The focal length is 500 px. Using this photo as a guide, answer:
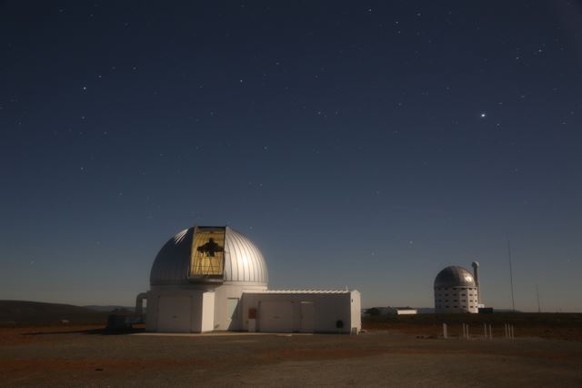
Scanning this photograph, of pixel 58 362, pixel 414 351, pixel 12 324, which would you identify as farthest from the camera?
pixel 12 324

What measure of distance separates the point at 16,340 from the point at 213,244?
13002mm

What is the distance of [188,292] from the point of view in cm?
3095

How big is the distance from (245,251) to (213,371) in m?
21.3

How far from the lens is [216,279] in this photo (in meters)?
32.3

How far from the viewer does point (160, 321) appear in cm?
3112

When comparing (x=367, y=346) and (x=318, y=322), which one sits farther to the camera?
(x=318, y=322)

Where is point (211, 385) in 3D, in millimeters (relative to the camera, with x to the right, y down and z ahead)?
(-1798, 4326, 11391)

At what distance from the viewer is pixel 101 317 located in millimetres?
74875

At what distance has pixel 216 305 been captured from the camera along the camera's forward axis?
3278 cm

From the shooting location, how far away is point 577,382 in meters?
12.0

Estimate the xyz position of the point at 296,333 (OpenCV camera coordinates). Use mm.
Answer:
(305, 8515, 30750)

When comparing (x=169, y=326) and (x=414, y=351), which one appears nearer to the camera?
(x=414, y=351)

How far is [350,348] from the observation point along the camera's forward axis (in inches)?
810

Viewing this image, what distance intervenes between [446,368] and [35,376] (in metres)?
11.0

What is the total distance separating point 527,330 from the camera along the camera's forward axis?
36719mm

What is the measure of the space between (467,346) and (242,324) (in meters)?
16.1

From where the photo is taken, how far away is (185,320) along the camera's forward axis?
3075cm

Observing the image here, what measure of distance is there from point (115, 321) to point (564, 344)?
25.7m

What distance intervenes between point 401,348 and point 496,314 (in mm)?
52228

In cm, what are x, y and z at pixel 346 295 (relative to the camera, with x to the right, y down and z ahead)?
(357, 648, 3222)

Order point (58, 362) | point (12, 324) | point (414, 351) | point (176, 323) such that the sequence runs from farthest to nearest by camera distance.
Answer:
point (12, 324)
point (176, 323)
point (414, 351)
point (58, 362)

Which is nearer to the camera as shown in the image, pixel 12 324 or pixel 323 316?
pixel 323 316
